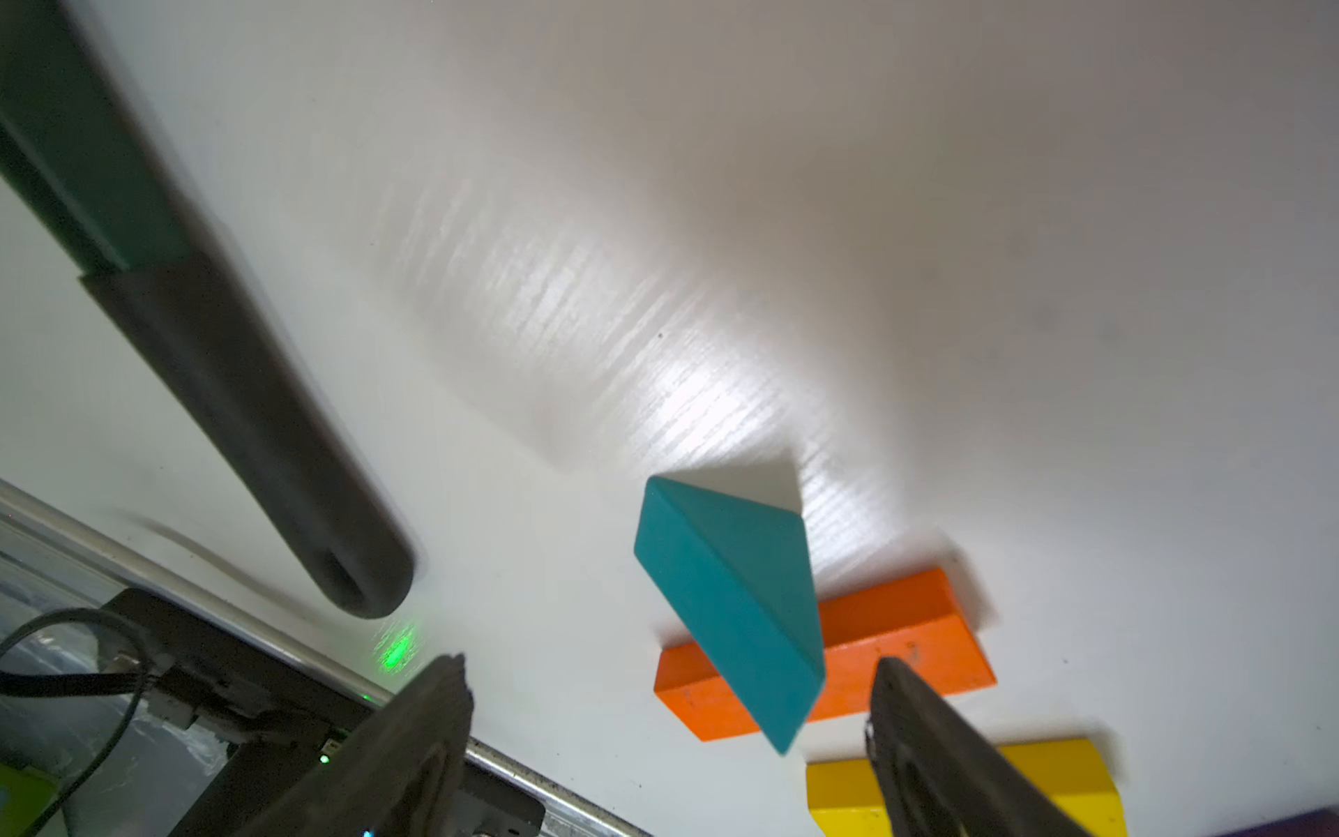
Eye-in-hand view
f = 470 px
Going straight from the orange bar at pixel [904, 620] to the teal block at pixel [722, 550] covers 4.9 centimeters.
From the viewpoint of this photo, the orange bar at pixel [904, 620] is 11.4 centimeters away.
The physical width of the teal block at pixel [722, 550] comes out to 3.3 centimeters.
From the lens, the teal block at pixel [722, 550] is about 10.4 centimeters away.
